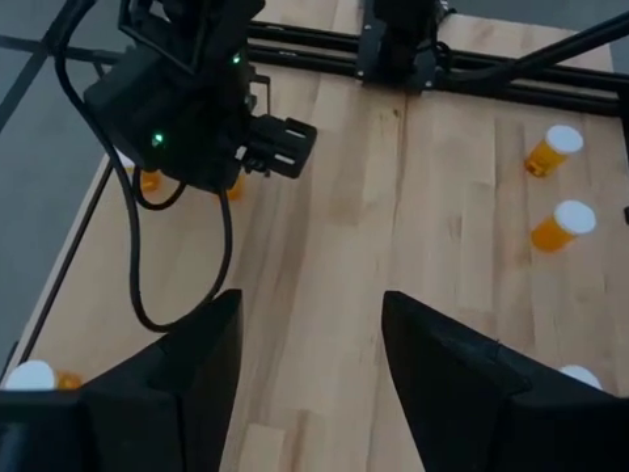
Query: Is the spot at [554, 215] further back in the scene than the spot at [3, 148]? (yes/no)
Result: no
Query: Is the spot at [253, 243] further back in the scene than the spot at [406, 105]? (yes/no)
Result: no
Query: Is the spot at [329, 324] further back in the scene than the spot at [5, 64]? (yes/no)
Result: no
Query: What's the distance to the spot at [68, 269] from the camera position, in inches? Tell me briefly.
Result: I'd say 18.8 inches.
